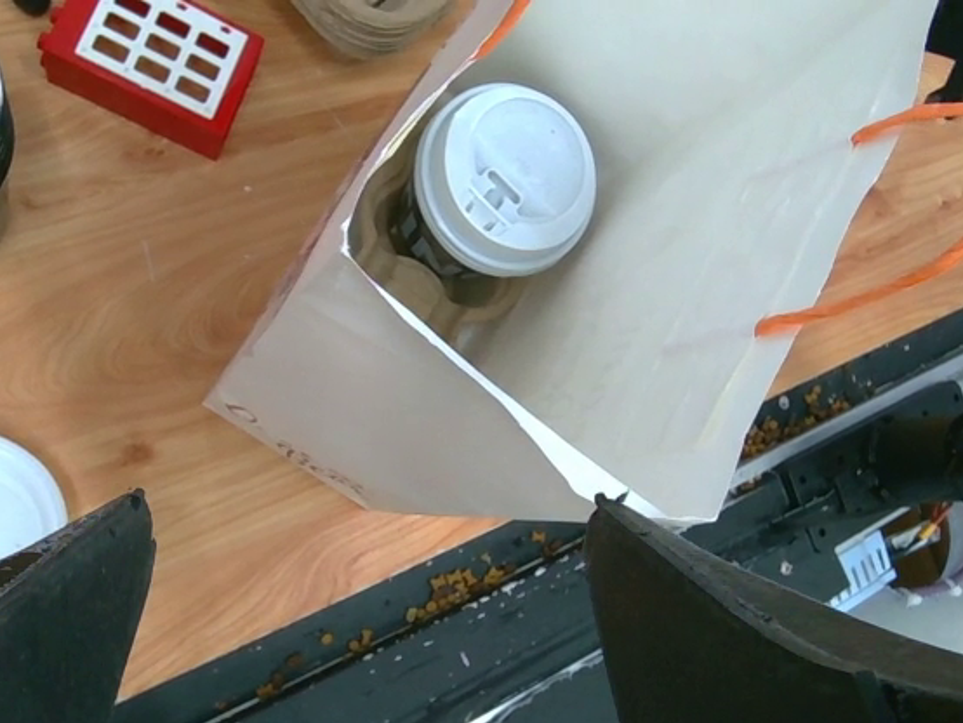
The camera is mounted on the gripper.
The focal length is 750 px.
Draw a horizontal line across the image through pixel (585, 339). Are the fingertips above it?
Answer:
no
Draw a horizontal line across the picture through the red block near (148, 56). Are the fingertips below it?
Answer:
yes
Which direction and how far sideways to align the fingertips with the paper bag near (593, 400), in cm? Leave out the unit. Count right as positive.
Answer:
7.8
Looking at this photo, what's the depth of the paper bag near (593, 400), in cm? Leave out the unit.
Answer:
26.4
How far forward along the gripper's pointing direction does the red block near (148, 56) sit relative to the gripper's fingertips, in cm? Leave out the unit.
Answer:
30.6
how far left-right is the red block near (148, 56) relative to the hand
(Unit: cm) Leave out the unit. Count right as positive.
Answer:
-11.6
